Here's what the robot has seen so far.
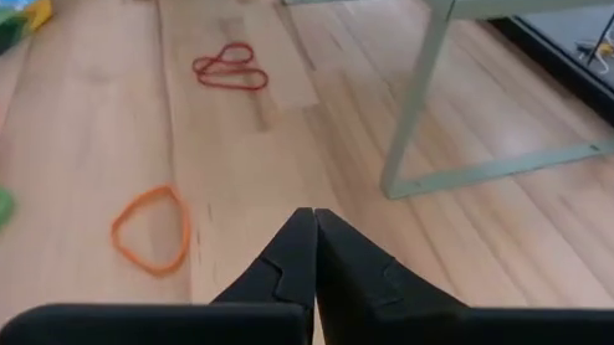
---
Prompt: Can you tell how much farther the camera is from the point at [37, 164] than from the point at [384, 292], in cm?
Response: 23.2 centimetres

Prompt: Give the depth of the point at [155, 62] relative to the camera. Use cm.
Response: 39.5 centimetres

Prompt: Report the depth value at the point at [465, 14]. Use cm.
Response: 20.0 centimetres

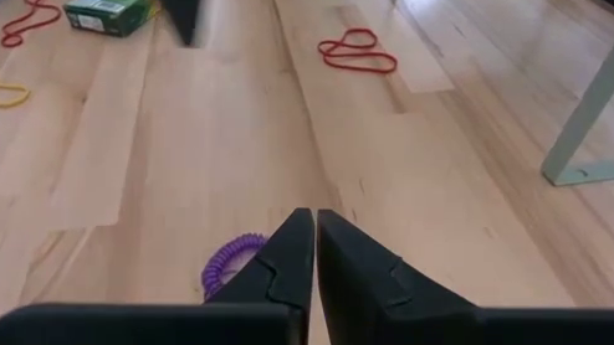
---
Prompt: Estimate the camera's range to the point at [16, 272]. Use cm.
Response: 22.0 centimetres

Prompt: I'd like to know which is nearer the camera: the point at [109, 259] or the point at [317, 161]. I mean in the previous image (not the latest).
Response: the point at [109, 259]

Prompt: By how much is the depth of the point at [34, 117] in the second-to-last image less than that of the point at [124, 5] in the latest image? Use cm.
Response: 6.5 centimetres

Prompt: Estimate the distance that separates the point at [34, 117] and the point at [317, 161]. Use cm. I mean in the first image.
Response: 24.7 centimetres

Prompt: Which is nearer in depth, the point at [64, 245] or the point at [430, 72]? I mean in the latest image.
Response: the point at [64, 245]

